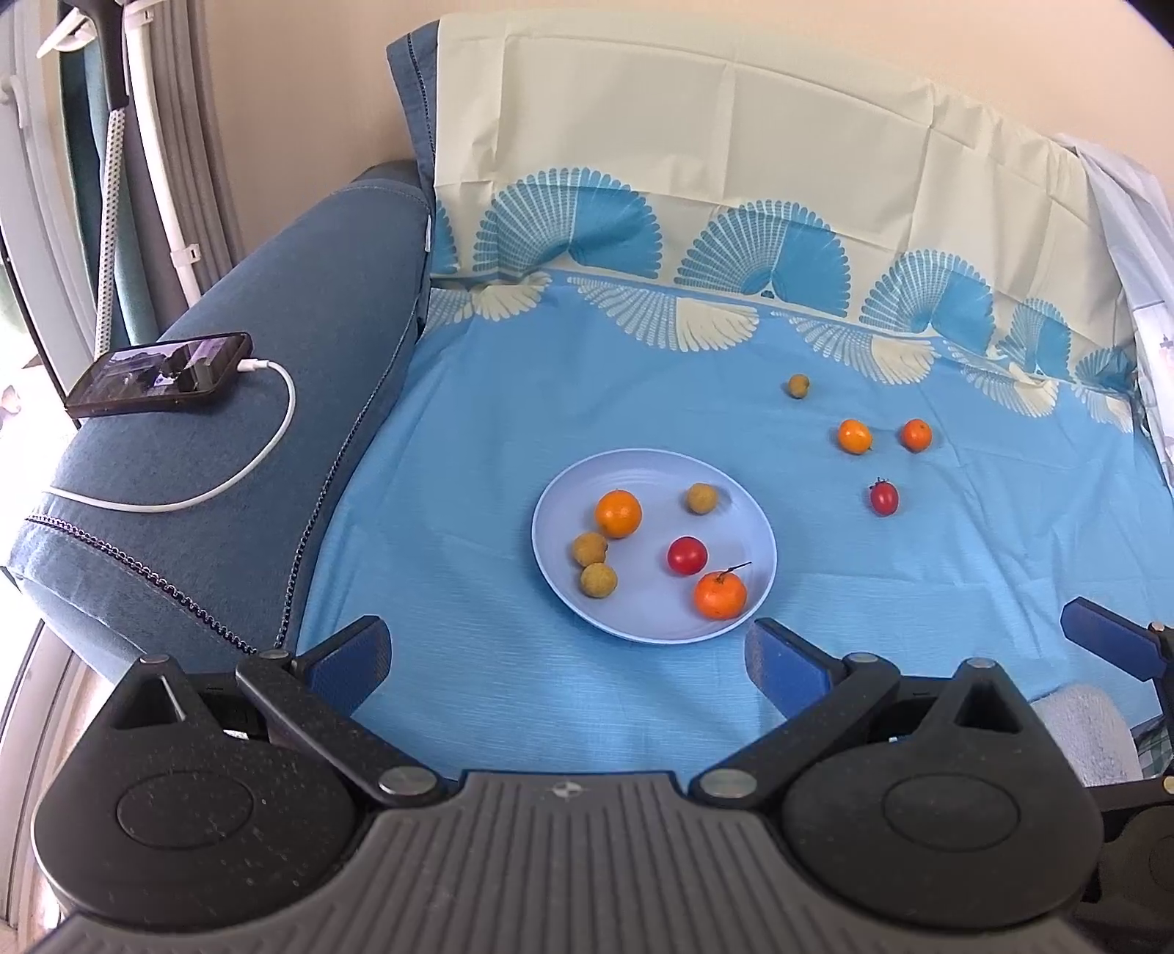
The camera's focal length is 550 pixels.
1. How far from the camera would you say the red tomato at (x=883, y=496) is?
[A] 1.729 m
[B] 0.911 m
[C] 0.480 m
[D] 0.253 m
[C] 0.480 m
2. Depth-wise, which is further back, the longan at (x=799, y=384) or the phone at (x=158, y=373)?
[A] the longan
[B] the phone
[A] the longan
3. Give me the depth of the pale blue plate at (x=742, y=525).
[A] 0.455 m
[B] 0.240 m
[A] 0.455 m
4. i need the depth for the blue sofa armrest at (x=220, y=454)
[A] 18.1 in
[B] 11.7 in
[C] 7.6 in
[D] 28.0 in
[B] 11.7 in
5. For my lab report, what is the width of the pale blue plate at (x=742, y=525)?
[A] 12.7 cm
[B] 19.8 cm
[B] 19.8 cm
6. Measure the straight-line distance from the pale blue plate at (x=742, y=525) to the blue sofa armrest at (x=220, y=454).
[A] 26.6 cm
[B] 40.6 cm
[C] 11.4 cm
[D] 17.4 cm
[B] 40.6 cm
